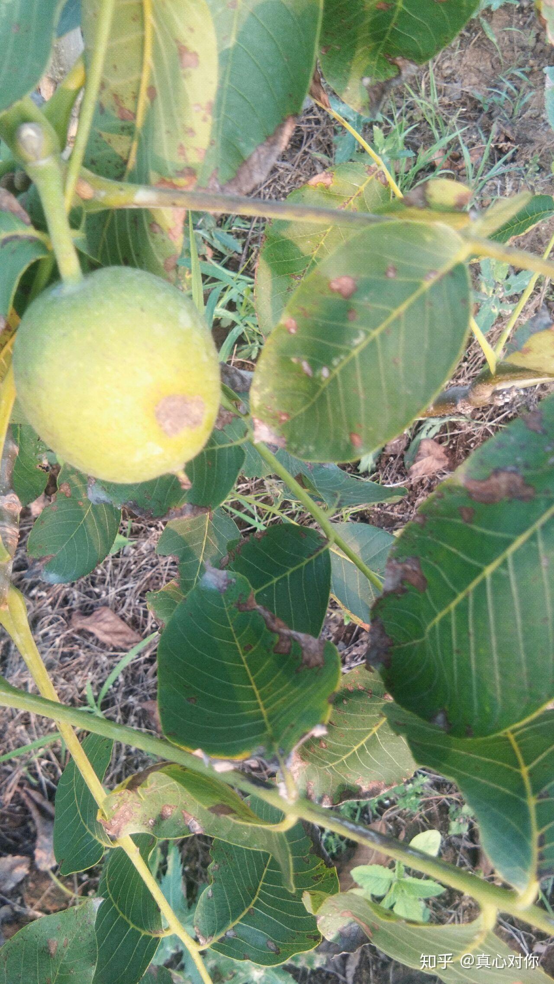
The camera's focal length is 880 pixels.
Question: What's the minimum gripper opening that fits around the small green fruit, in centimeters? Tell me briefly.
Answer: Looks like 4.5 cm.

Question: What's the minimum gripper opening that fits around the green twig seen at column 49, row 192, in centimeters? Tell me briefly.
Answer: Something like 0.5 cm.

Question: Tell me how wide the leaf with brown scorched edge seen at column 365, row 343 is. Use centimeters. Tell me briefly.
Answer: Around 4.1 cm, I'd say.

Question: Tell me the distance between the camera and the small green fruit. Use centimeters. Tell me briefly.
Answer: Around 19.5 cm.

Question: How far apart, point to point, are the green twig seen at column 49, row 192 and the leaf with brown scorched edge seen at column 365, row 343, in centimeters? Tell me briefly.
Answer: Roughly 8.0 cm in a straight line.

